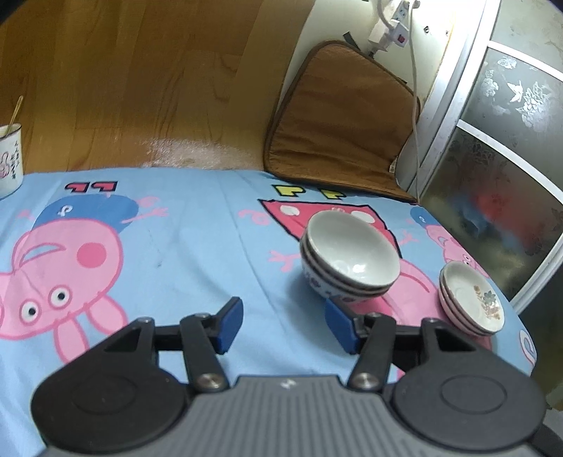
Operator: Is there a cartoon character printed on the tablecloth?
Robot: Yes, a pink one.
Operator: What is the direct line distance between the spot at [337, 122] and the blue cartoon tablecloth at [182, 246]? A rough figure will do.
Robot: 0.41 m
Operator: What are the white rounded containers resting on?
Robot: The tablecloth.
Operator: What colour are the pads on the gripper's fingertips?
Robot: Blue.
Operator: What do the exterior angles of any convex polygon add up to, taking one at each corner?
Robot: They always add up to 360 degrees.
Operator: how far away is point [374, 102] from the camera in this shot
A rough figure will do.
Robot: 0.49 m
